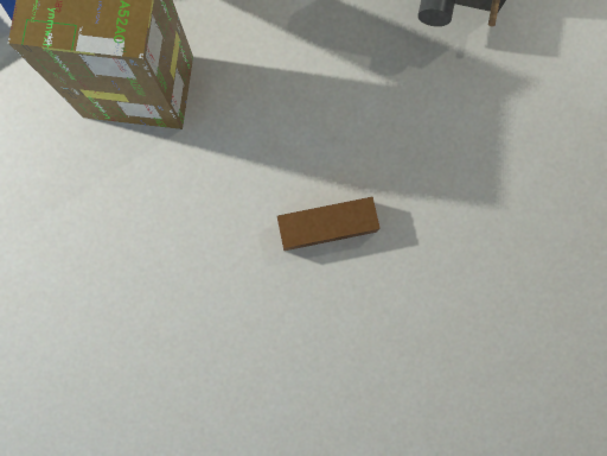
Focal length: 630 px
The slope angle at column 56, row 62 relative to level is 90 degrees.
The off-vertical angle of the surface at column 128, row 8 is 90 degrees.
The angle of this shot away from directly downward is 9 degrees.
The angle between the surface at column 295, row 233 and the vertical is 90 degrees.
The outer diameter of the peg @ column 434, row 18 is 0.033 meters.
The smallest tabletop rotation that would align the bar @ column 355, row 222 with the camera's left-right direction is 12 degrees.
